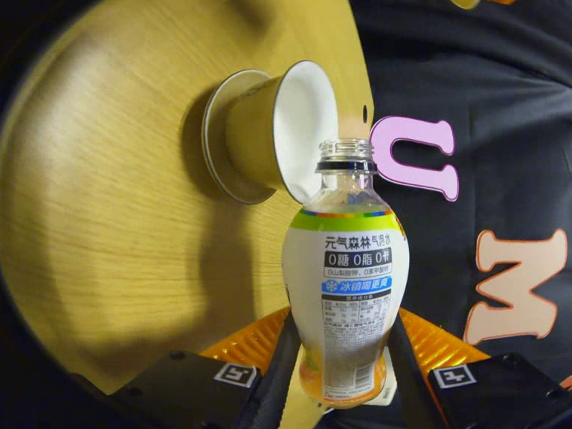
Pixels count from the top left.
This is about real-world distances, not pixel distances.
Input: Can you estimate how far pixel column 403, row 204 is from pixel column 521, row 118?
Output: 66.8 cm
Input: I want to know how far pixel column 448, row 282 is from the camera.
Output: 54.1 cm
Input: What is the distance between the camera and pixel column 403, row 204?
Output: 68.0 cm
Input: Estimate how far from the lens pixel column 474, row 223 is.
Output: 54.2 cm
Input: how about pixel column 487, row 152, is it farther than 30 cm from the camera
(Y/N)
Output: Y
